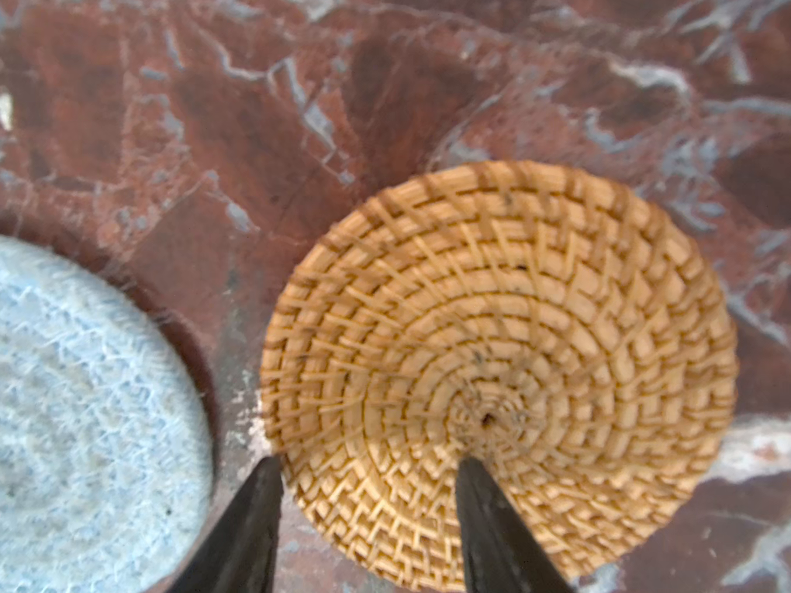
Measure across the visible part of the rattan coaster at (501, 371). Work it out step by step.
True span ≈ 10.2 cm
Edges: (260, 394), (734, 352)
Apparent span = √((734 − 260)² + (394 − 352)²) = 476 px
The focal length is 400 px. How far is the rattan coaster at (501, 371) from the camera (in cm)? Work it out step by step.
Distance = focal length × true span ÷ apparent span = 400 × 10.2 ÷ 476 = 8.6 cm
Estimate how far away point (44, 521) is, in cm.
10.4
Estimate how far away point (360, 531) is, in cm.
9.8
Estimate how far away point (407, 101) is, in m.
0.079
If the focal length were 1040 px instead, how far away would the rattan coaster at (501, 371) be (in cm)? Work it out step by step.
Distance = focal length × true span ÷ apparent span = 1040 × 10.2 ÷ 476 = 22.3 cm
